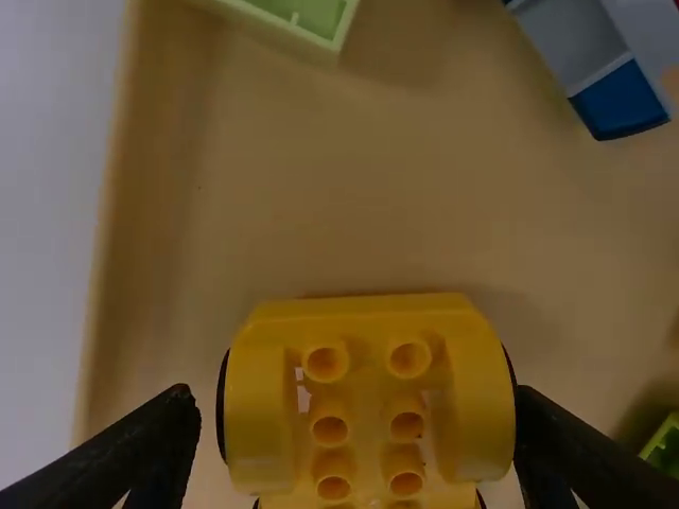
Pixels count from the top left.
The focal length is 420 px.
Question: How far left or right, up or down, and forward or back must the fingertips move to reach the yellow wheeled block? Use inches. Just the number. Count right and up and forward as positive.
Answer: (0.1, 0.3, -0.1)

